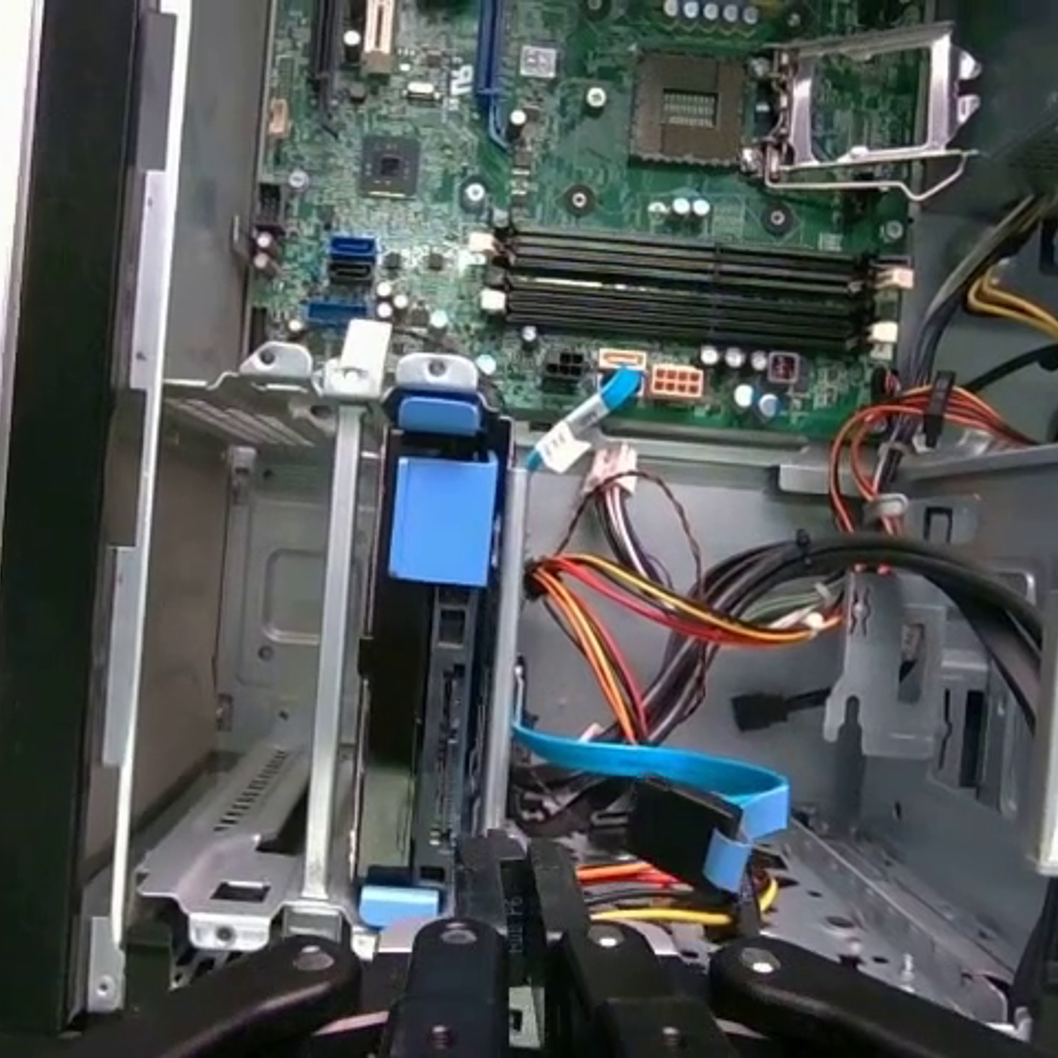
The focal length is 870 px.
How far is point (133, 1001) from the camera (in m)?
0.176
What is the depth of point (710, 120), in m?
0.327
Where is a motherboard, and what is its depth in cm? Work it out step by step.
Pixel: (521, 181)
Edges: (258, 195), (907, 221)
Size in the image = √((907 − 258)² + (221 − 195)²) = 650 px
True size ≈ 24.4 cm
Distance = focal length × true size / size in the image = 870 × 24.4 / 650 = 32.7 cm
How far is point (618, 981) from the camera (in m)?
0.098
